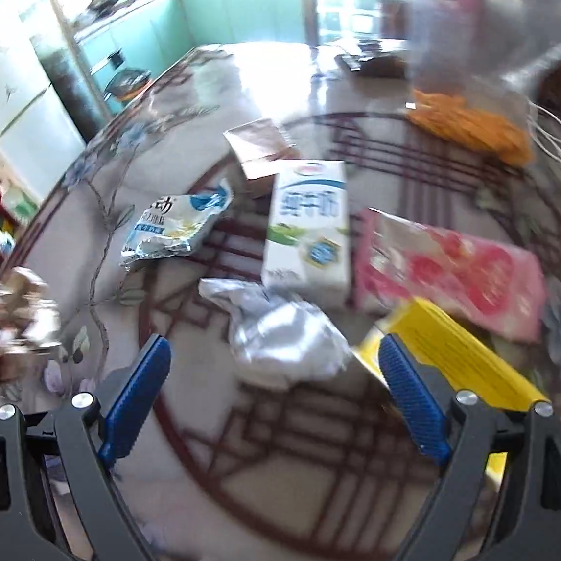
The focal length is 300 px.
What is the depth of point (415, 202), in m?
0.247
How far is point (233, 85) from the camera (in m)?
0.392
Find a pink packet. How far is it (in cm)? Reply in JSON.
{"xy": [491, 283], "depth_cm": 17.8}
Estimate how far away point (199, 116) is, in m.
0.356
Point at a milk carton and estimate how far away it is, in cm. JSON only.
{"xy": [306, 252], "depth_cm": 18.7}
